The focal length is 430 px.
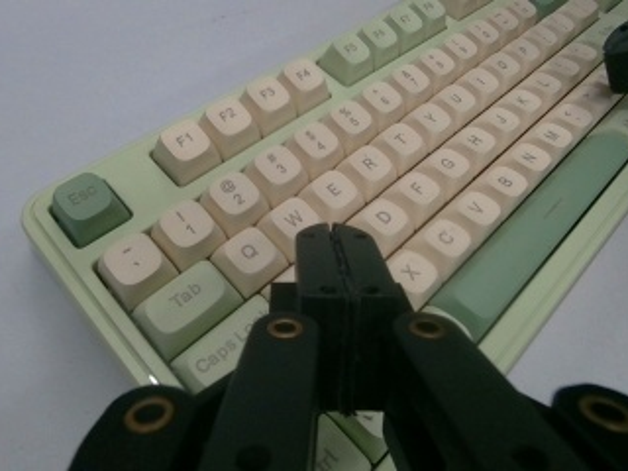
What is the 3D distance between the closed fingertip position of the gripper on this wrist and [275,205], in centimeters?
3.7

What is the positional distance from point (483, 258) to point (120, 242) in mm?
113

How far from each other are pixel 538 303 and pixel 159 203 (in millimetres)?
127

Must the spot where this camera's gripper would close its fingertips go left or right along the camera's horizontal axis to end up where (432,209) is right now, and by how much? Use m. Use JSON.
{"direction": "right", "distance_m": 0.039}

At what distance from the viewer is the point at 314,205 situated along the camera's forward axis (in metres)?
0.143

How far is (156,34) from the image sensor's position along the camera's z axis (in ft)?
0.766

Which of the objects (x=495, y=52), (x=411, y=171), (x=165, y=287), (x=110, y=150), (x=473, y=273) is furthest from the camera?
(x=495, y=52)

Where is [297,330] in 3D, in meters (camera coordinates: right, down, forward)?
(-0.003, 0.015, 0.069)

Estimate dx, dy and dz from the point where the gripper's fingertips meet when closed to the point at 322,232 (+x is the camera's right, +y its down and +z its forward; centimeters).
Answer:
(0.0, -0.7, -2.0)

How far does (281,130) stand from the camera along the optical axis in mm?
160

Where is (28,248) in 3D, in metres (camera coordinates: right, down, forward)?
(-0.108, 0.005, 0.153)

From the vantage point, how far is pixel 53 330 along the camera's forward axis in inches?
5.41

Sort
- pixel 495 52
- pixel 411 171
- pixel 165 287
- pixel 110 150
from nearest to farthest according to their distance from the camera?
pixel 165 287 < pixel 411 171 < pixel 110 150 < pixel 495 52

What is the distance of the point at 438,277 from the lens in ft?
0.440

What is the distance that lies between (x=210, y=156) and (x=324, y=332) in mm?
89

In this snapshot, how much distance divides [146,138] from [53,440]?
0.102 meters

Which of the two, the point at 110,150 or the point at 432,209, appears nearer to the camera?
the point at 432,209

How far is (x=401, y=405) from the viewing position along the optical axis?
0.231 ft

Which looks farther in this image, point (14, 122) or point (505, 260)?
point (14, 122)

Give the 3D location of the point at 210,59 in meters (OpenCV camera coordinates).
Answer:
(-0.056, -0.095, 0.226)

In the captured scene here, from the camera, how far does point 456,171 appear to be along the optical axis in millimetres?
157

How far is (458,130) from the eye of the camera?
0.178m

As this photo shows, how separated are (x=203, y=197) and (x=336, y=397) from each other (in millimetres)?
82

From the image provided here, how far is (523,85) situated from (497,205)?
3.05 inches

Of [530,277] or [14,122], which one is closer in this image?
[530,277]

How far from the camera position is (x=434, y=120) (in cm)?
17.0

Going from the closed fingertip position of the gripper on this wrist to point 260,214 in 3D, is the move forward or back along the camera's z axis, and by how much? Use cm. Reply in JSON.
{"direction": "forward", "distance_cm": 2.5}
